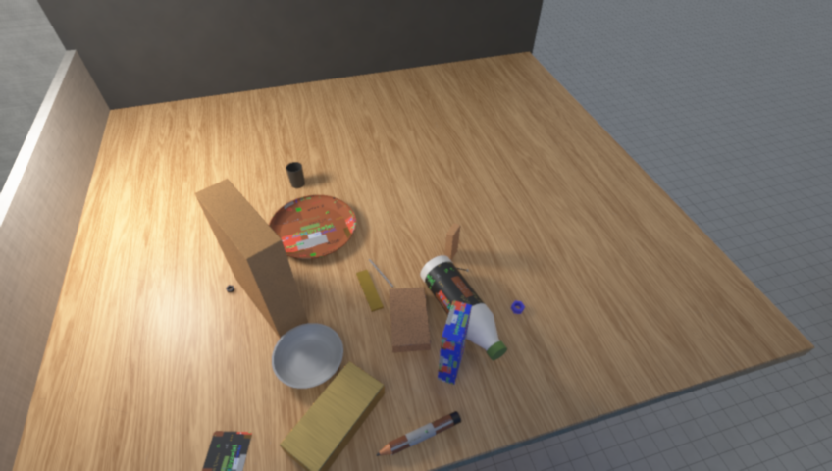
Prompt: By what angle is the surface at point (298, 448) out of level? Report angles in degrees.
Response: 0°

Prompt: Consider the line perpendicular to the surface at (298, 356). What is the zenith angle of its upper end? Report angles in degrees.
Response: 1°

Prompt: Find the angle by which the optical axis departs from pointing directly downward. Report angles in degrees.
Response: 42°

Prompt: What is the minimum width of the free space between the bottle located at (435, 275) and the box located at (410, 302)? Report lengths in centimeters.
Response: 0.5 centimeters

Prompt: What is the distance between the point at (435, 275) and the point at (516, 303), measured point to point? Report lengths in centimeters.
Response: 14.9 centimeters

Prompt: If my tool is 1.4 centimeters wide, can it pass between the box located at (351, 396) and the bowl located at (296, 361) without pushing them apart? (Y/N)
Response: N

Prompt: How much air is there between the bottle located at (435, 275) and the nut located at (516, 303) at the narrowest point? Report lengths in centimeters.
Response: 5.2 centimeters

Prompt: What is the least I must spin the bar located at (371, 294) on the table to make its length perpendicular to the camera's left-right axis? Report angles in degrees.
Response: 23°

